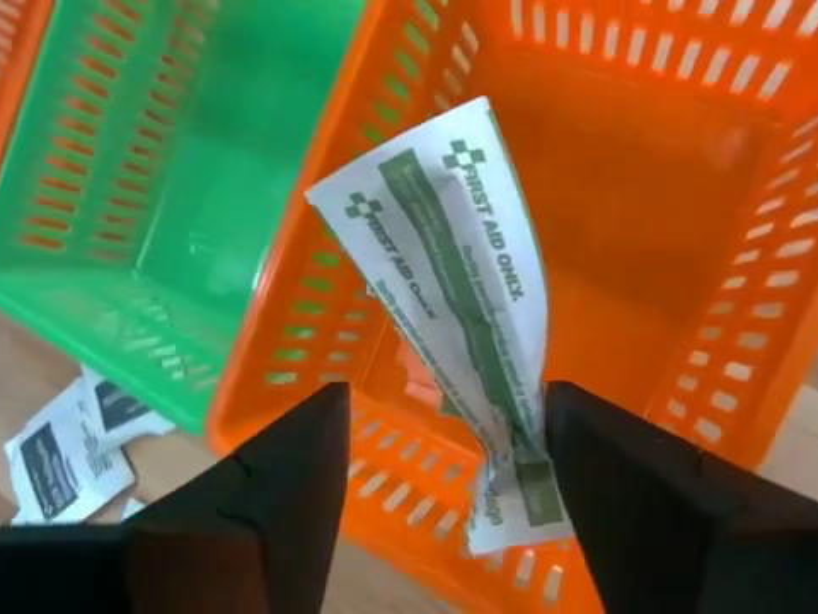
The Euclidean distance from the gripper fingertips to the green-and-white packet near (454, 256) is 3.1cm.
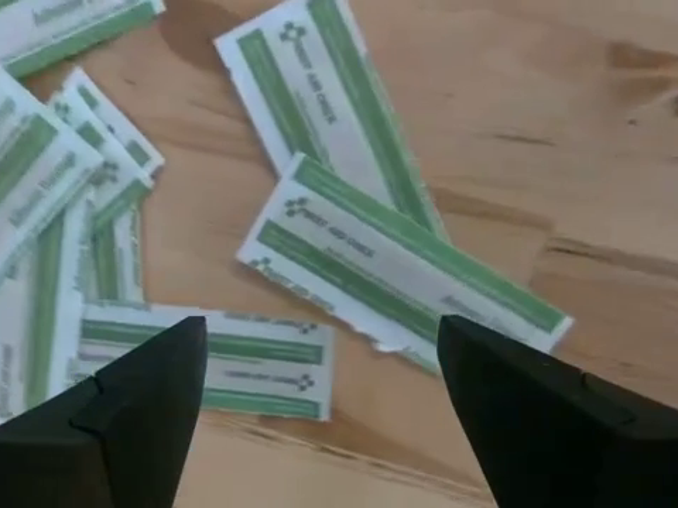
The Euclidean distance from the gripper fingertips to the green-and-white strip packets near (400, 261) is 3.4cm.
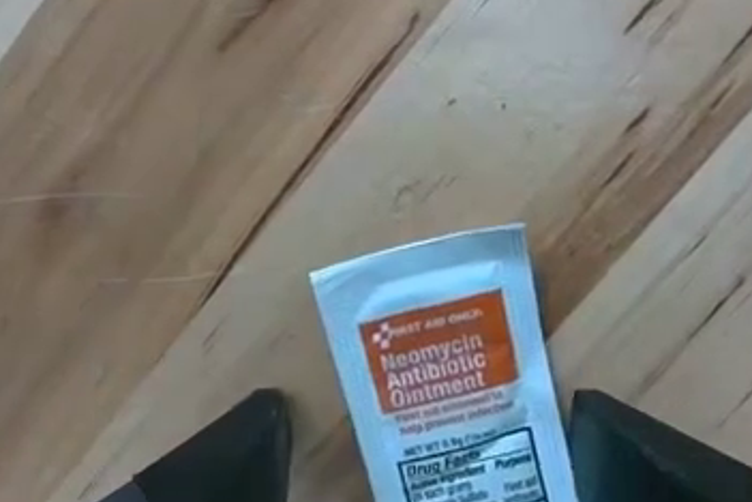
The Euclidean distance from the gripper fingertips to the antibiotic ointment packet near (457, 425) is 2.0cm.
